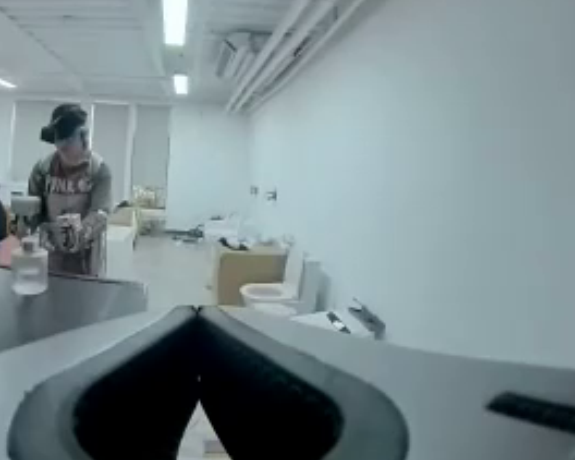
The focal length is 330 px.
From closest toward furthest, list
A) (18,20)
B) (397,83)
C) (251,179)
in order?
(397,83)
(18,20)
(251,179)

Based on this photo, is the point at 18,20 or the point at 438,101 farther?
the point at 18,20

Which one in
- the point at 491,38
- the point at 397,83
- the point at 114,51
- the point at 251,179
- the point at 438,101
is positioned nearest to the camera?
the point at 491,38

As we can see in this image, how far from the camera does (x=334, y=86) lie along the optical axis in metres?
2.584

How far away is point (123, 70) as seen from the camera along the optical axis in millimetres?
3807

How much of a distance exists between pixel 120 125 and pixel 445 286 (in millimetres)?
4377

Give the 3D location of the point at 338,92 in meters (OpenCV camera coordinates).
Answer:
(0.448, -1.074, 2.535)

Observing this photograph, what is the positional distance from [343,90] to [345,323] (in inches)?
65.85

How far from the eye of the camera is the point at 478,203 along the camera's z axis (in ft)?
4.600

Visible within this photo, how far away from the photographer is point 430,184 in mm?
1682

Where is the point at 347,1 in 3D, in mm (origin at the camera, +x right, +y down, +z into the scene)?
(493, -1515, 1947)

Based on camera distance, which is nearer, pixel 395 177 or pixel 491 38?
pixel 491 38

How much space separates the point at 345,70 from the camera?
240.3 cm

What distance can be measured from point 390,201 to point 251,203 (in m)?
3.253

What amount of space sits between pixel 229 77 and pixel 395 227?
3170 millimetres

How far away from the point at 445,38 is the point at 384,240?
46.37 inches

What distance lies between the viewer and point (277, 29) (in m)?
2.348

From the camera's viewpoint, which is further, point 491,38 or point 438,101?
point 438,101

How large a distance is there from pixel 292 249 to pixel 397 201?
1498 mm

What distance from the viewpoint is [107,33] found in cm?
273.4

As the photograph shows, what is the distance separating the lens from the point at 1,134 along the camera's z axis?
3230 millimetres

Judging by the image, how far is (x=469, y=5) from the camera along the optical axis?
122.9cm

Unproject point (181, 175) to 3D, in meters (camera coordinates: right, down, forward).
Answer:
(-1.533, -0.772, 4.613)
